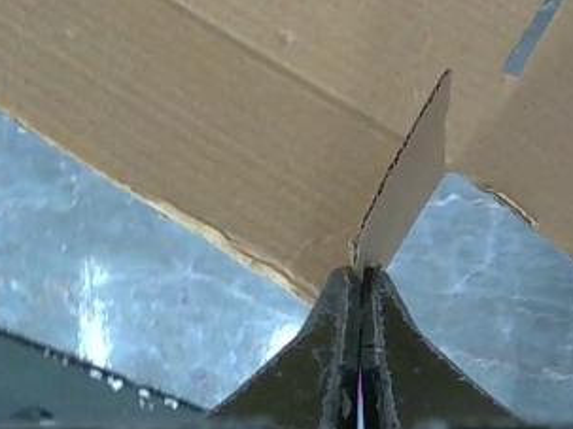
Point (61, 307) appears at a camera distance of 37.7 centimetres.
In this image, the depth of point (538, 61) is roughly 22.9 centimetres.
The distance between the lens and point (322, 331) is 10.8 centimetres.
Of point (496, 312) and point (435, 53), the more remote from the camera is point (496, 312).
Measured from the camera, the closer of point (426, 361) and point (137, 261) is point (426, 361).
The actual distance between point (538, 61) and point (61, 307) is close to 25.8 centimetres.
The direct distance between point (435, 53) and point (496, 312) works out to 10.6 centimetres.
